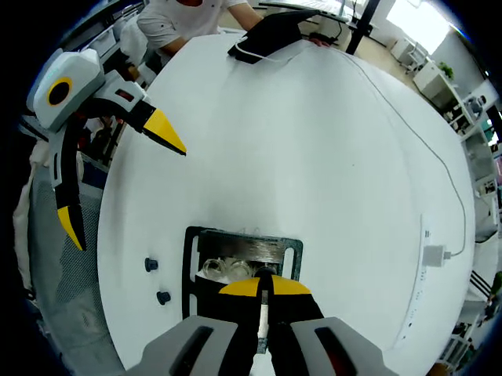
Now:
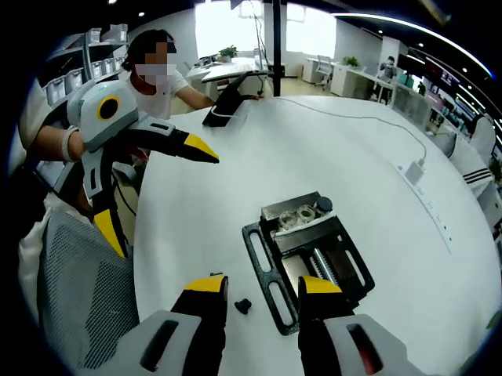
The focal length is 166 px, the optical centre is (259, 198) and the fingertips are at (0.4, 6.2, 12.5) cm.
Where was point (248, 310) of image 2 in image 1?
[166, 302]
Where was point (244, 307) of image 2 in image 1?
[163, 297]
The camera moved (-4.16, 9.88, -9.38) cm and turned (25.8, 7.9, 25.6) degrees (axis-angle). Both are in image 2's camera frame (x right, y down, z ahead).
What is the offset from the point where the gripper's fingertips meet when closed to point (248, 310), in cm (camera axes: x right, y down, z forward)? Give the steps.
Match in image 1: (166, 302)
Lens distortion: too large to triangulate
Depth by eye ≈ 16.0 cm
Right of the camera ≈ -1.3 cm
Down from the camera ≈ 13.0 cm
Offset = (right, down, depth) − fingertips = (-1.3, 13.0, 16.0) − (0.4, 6.2, 12.5) = (-1.7, 6.8, 3.5) cm
Between the fingers? no
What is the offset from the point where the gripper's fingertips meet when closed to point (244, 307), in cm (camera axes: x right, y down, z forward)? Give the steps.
Match in image 1: (163, 297)
Lens distortion: too large to triangulate
Depth by eye ≈ 15.4 cm
Right of the camera ≈ -1.7 cm
Down from the camera ≈ 12.0 cm
Offset = (right, down, depth) − fingertips = (-1.7, 12.0, 15.4) − (0.4, 6.2, 12.5) = (-2.1, 5.8, 2.9) cm
Between the fingers? no
